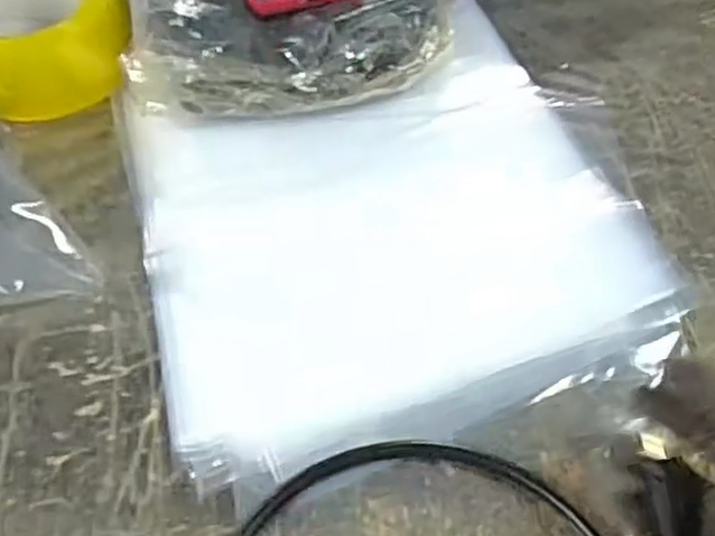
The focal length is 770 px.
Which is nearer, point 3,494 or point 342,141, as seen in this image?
point 3,494

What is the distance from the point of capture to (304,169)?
51.7 centimetres

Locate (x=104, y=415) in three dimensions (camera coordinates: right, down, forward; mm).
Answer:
(-129, 76, 431)

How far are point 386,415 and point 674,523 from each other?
157 millimetres

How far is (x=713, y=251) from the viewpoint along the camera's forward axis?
46.6 centimetres

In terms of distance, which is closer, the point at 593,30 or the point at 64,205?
the point at 64,205

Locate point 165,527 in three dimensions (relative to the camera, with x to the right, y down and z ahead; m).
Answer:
(-0.090, 0.124, 0.396)

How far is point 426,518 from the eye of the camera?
0.389 m

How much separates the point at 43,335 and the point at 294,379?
0.140 meters

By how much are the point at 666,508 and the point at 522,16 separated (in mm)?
400

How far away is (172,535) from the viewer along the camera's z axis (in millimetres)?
393

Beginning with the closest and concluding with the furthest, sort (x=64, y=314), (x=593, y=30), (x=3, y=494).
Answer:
(x=3, y=494), (x=64, y=314), (x=593, y=30)

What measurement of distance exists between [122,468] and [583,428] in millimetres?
238

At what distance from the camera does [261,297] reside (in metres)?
0.467

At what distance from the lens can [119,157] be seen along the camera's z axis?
1.754 ft

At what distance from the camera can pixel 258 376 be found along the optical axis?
0.439 meters

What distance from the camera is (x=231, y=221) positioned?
0.493 m

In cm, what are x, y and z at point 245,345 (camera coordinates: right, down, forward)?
(-6.0, 4.3, 44.9)

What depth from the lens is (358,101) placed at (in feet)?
1.712

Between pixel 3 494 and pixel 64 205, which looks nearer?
pixel 3 494

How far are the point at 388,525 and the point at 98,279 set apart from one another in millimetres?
221

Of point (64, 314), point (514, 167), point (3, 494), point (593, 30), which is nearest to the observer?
point (3, 494)

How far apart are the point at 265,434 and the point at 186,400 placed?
1.79 inches
